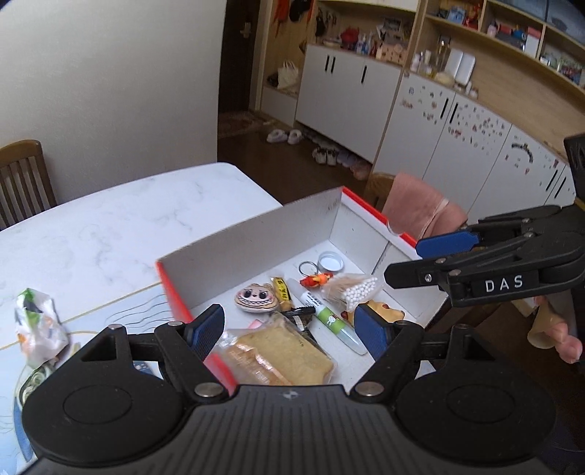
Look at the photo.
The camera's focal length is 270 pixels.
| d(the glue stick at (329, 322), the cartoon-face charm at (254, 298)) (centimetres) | 9.7 |
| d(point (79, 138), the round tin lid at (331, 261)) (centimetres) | 111.8 |
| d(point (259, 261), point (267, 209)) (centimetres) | 15.9 |
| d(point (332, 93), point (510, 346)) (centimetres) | 225.7 |
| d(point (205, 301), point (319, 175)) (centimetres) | 188.3 |
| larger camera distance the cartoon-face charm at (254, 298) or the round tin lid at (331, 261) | round tin lid |
